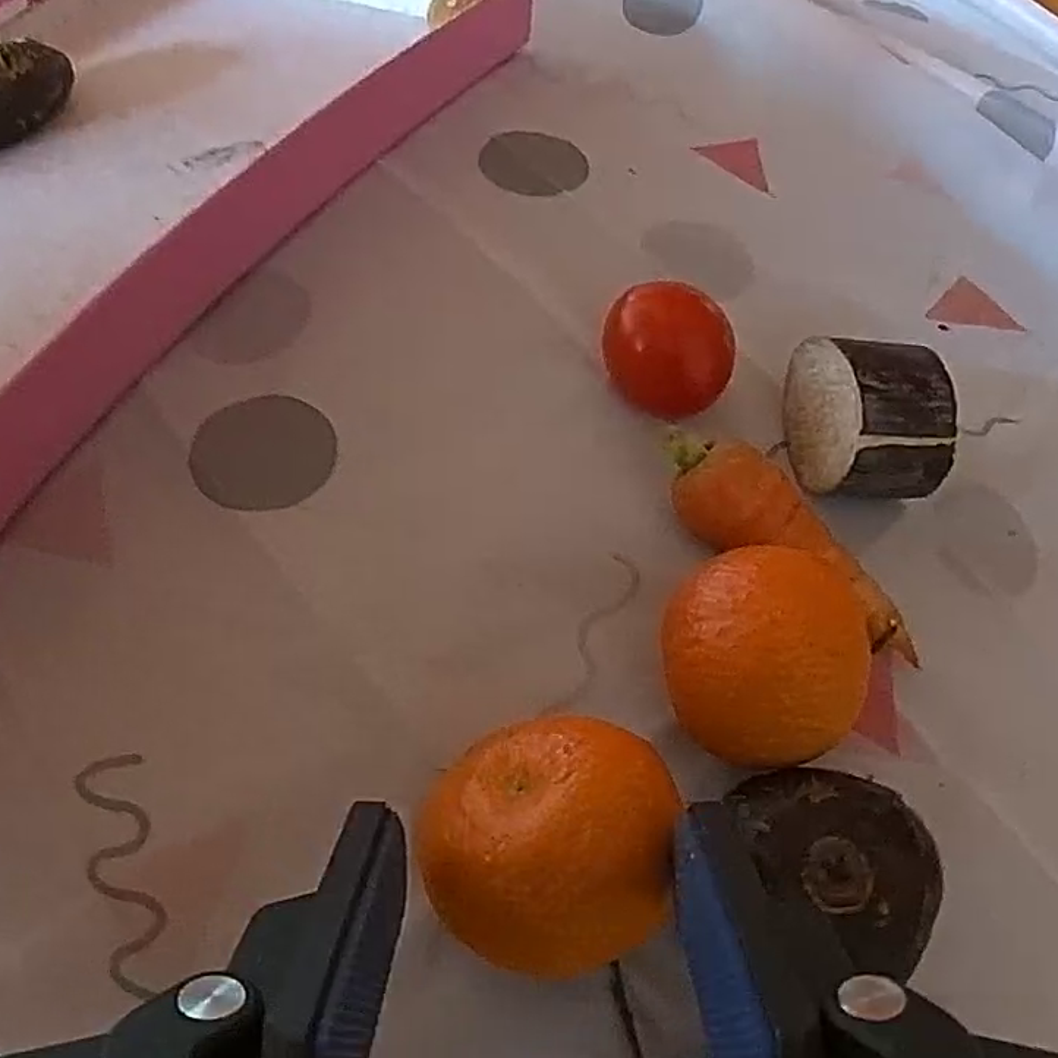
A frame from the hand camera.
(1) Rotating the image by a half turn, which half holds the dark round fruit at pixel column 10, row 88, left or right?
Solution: right
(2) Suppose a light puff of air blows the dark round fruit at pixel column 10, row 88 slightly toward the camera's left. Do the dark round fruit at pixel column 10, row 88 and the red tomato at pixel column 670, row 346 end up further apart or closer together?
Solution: further apart
